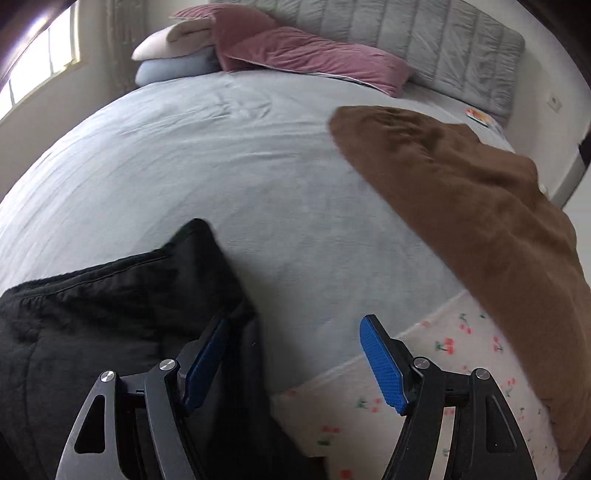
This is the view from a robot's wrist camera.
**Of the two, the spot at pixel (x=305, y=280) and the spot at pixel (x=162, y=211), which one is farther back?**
The spot at pixel (x=162, y=211)

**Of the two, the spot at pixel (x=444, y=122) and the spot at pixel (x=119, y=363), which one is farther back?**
The spot at pixel (x=444, y=122)

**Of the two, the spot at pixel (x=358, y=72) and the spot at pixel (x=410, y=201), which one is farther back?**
The spot at pixel (x=358, y=72)

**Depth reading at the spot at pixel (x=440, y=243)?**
15.1 cm

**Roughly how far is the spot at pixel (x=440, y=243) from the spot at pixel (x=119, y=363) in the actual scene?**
23.7 cm

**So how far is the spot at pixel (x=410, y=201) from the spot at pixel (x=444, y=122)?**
52.8 cm

